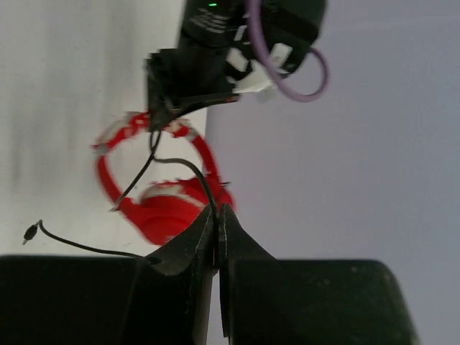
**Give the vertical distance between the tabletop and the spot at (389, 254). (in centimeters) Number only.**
44.3

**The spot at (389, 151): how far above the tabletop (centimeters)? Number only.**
41.6

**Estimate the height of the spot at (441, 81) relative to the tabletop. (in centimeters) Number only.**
47.9

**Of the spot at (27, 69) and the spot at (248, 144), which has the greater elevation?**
spot at (248, 144)

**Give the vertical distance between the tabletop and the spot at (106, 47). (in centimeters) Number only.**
0.0

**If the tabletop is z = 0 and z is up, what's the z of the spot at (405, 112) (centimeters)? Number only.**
43.3

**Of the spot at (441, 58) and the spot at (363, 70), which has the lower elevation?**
spot at (363, 70)

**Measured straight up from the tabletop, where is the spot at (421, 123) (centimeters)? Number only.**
46.0

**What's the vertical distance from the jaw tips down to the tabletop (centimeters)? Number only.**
34.1

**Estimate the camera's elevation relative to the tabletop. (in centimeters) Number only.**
41.6

